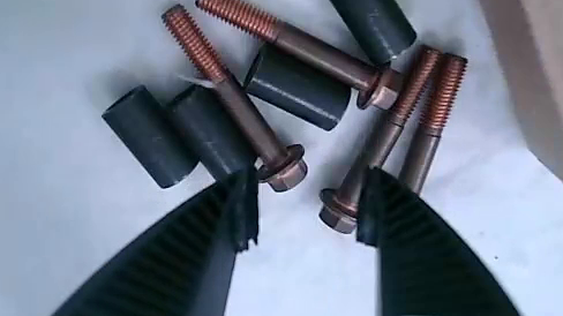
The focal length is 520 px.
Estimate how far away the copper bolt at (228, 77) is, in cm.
17.9
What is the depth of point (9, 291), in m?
0.21
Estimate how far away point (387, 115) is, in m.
0.19
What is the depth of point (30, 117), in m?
0.19
